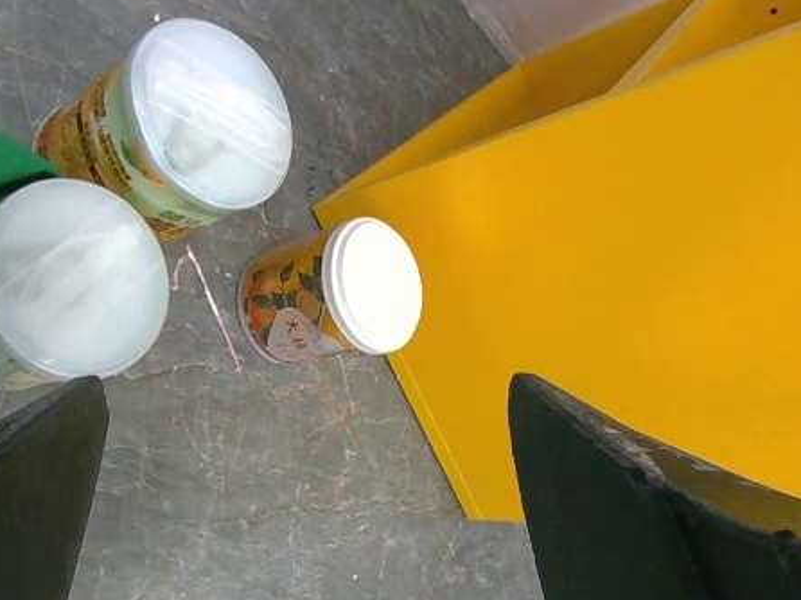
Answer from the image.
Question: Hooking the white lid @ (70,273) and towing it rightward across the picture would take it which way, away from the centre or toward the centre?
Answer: Toward the centre.

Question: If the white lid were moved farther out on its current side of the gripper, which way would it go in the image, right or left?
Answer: Left.

